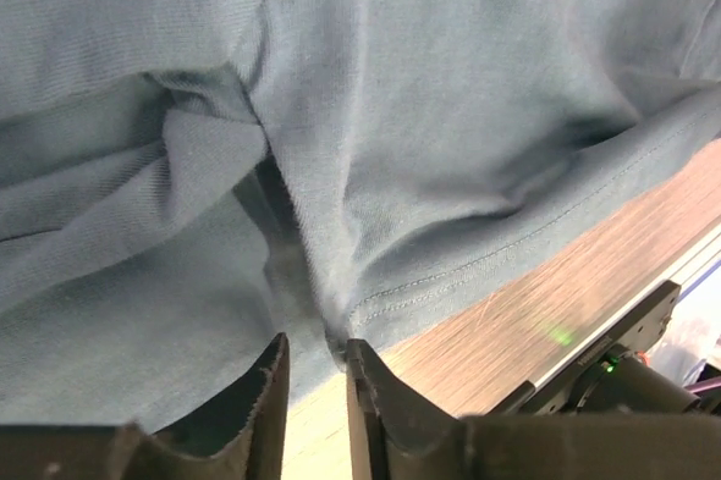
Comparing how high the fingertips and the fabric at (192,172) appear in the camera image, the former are lower.
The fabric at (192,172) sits 7.0 cm from the gripper's fingertips.
